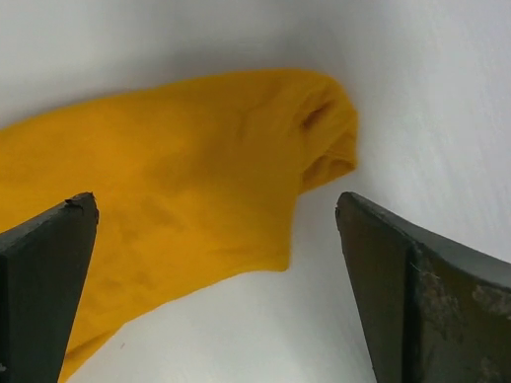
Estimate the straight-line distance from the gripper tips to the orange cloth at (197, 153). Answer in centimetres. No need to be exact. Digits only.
10
